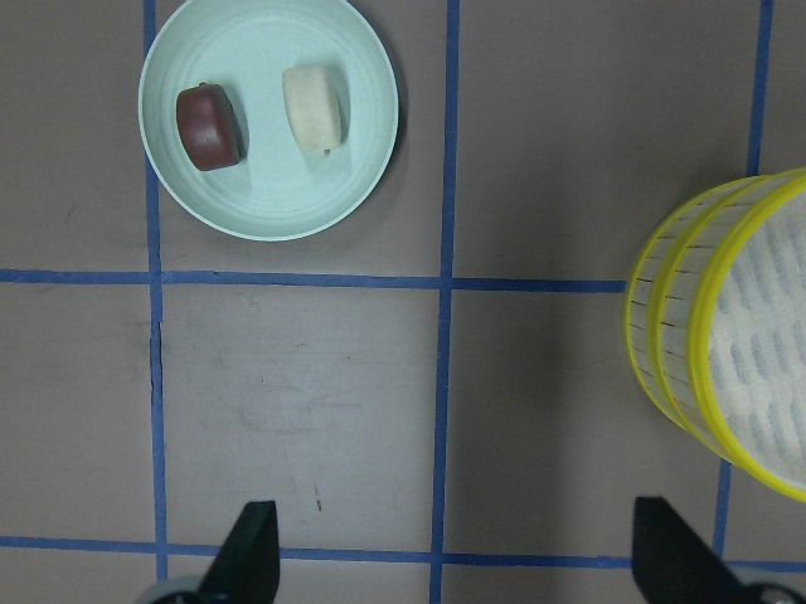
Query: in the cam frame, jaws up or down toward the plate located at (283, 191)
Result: up
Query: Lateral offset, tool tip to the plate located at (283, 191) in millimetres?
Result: 111 left
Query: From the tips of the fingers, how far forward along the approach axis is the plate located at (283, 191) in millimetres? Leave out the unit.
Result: 324
